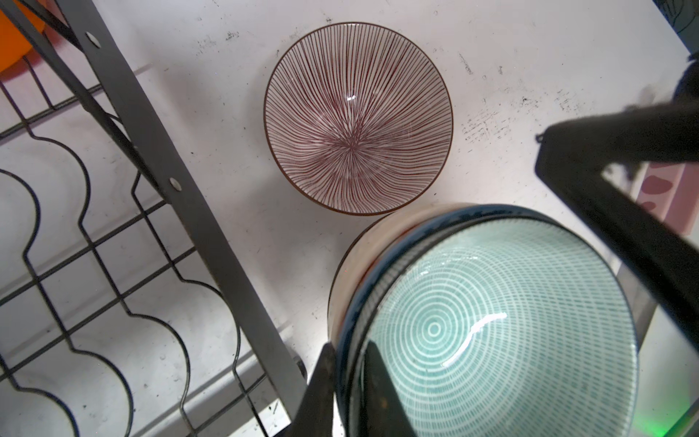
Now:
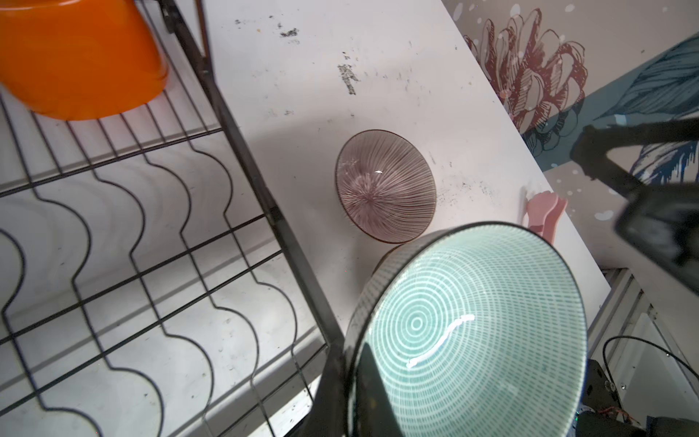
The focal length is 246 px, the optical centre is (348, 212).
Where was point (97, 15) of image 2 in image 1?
out of view
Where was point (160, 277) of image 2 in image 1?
[61, 281]
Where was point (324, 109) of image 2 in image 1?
[281, 21]
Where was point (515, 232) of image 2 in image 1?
moved
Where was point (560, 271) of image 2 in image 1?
moved
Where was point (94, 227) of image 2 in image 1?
out of view
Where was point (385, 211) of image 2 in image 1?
[375, 162]
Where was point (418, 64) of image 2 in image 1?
out of view
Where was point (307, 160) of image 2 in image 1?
[257, 102]
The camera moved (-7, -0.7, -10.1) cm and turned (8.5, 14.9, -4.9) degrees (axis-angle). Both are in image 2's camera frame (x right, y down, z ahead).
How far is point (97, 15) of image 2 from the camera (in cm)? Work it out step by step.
Same point in image 1: out of view, so can't triangulate
Depth by eye ≈ 16.5 cm
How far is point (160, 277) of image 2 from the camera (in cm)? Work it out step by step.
Same point in image 1: (61, 281)
Lens distortion: small
With the camera's turn undone = (61, 281) rotated by (-8.5, -14.9, 4.9) degrees = (-209, 327)
Disparity in x = -209 − 160 = -369 px
Pixels from centre = -209 − 348 = -557 px
Depth = (focal length × move right − pixels from centre × move ahead) ÷ disparity = (246 × (-7) − (-557) × (-10.1)) ÷ (-369) = (-1722 − 5625.7) ÷ (-369) = -7347.7 ÷ (-369) = 19.9 cm
